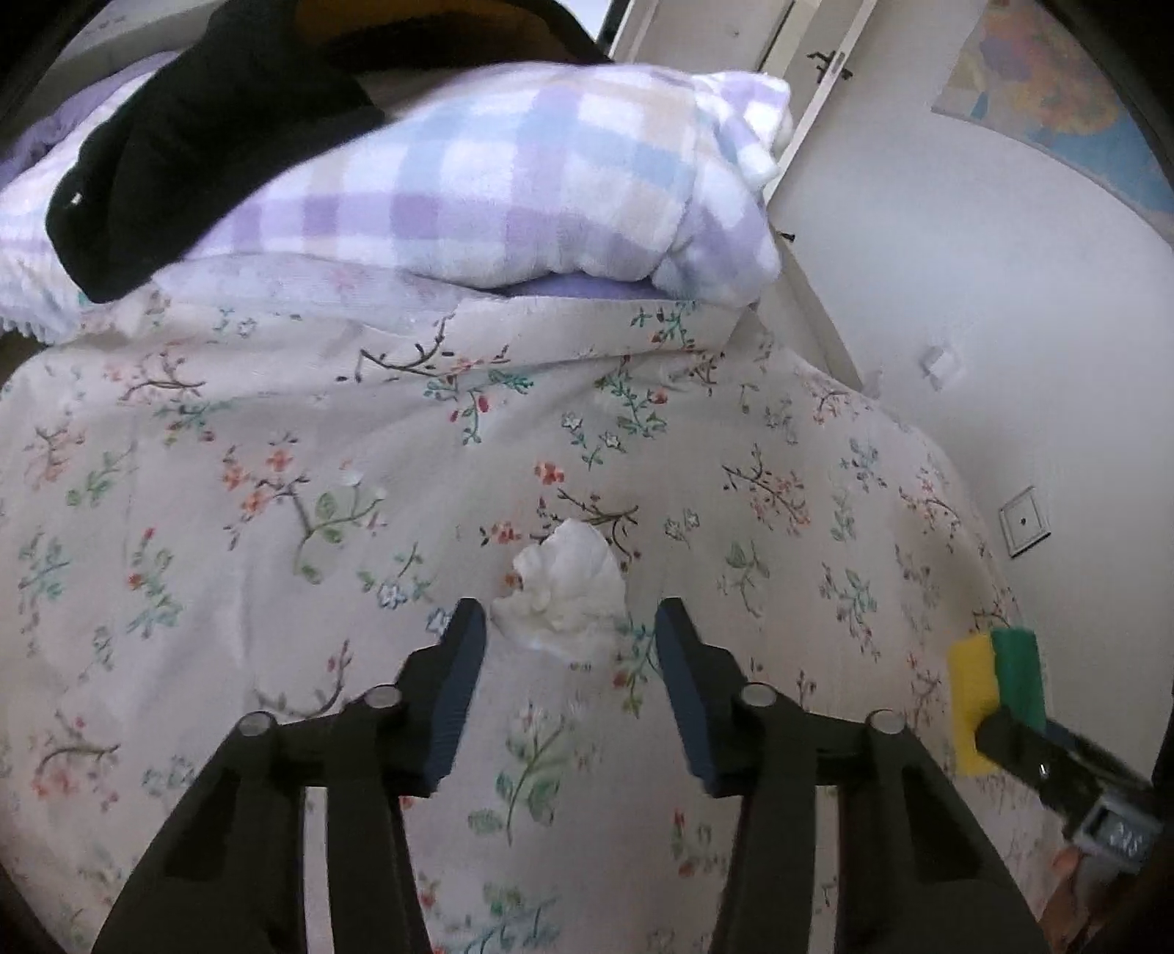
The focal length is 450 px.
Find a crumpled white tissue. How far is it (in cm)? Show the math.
Location: (562, 591)
Edge pixels: (513, 570), (626, 611)
Apparent size = √((626 - 513)² + (611 - 570)²) = 120 px
Actual size ≈ 3.9 cm
Distance = focal length · actual size / apparent size = 450 · 3.9 / 120 = 14.6 cm
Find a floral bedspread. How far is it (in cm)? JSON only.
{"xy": [294, 514], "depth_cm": 12.1}
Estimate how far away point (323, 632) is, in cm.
10.9
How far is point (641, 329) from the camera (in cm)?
18.4
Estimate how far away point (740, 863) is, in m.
0.040
